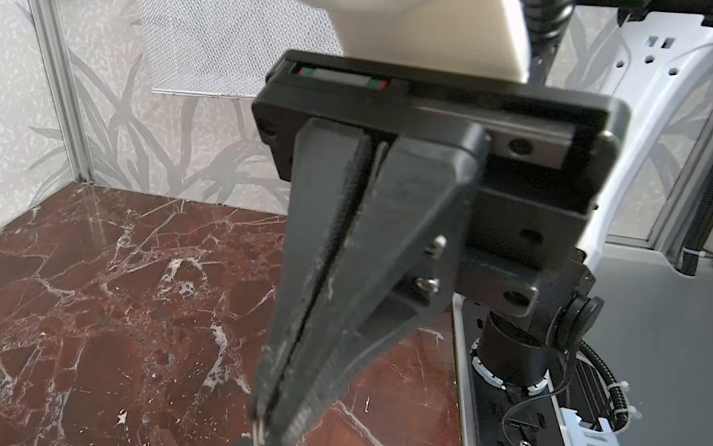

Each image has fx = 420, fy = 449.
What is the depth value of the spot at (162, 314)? I'd say 486 mm.
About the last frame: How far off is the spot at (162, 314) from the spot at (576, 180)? Roughly 481 mm in a straight line.
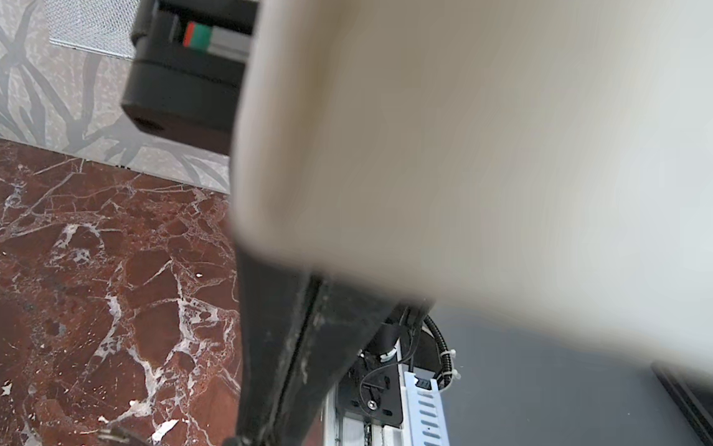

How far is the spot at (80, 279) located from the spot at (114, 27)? Close to 376 mm.
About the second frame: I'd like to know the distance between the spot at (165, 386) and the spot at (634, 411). Somewhere around 552 mm.
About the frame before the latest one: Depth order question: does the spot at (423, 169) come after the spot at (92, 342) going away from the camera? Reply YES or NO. NO.
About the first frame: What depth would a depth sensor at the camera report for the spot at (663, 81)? Somewhere near 387 mm.
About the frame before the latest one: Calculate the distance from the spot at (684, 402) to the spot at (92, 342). Somewhere around 617 mm.
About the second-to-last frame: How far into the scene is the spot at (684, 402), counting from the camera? Somewhere near 495 mm.
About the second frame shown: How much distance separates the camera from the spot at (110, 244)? 521 mm or so.
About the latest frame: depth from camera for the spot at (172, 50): Maybe 78 mm.
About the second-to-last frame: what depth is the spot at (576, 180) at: The spot at (576, 180) sits about 127 mm away.
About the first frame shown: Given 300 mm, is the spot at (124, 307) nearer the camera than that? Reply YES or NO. NO.
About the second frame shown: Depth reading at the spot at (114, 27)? 587 mm, roughly.
